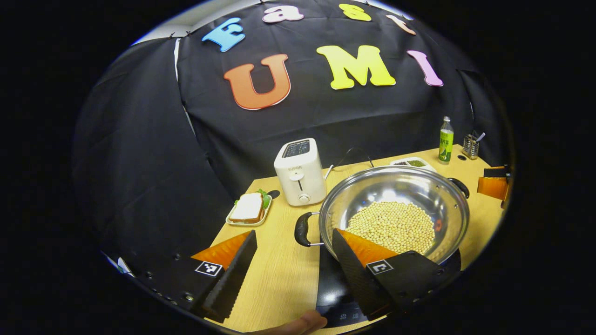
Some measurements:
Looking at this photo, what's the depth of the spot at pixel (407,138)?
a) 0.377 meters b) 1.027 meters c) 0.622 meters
c
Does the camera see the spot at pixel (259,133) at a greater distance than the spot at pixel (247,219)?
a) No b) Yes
b
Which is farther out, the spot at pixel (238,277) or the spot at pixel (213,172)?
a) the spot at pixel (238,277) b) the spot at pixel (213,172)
b
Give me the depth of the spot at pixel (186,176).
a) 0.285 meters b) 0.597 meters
b
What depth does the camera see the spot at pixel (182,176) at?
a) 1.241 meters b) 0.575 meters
b
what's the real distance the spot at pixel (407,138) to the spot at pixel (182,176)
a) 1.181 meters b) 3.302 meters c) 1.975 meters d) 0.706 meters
a
